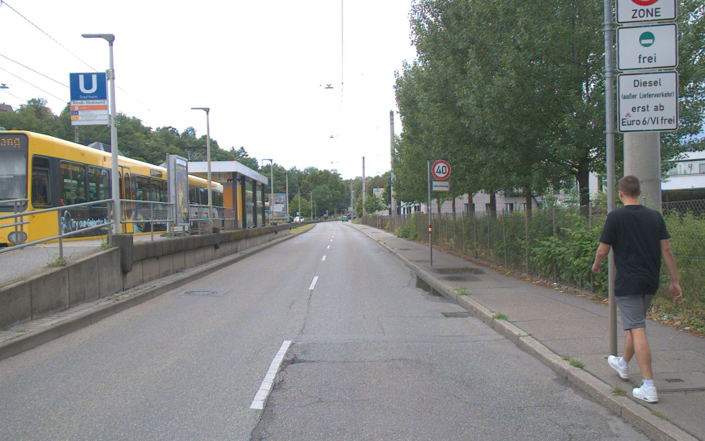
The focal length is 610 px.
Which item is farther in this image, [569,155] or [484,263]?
[484,263]

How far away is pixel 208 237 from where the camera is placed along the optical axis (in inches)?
775

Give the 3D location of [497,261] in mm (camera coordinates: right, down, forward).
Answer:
(4434, 1180, 18713)

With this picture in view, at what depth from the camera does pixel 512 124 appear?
50.4ft

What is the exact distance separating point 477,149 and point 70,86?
37.3 feet

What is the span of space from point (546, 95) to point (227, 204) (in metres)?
14.7

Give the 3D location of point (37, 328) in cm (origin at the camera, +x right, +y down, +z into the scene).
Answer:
(-417, 136, 816)

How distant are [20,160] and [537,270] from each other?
40.8 ft

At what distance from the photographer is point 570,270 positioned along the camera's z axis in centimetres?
1270

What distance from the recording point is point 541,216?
14314mm

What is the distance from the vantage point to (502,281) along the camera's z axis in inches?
565

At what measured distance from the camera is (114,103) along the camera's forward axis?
12.3 metres

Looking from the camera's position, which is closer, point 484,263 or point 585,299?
point 585,299

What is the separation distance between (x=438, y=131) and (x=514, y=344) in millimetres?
10494

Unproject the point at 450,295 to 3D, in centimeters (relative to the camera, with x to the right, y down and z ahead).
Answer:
(210, 154, 1314)

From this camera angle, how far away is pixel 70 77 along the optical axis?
12.3m

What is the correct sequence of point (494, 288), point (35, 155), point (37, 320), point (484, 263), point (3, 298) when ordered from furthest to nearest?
1. point (484, 263)
2. point (35, 155)
3. point (494, 288)
4. point (37, 320)
5. point (3, 298)

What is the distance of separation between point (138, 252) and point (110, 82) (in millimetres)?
3331

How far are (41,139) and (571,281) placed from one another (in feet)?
40.3

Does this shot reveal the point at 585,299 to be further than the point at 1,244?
No

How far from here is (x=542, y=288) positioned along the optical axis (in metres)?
12.6

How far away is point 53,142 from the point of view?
1484cm

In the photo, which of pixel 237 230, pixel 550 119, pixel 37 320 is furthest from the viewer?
pixel 237 230
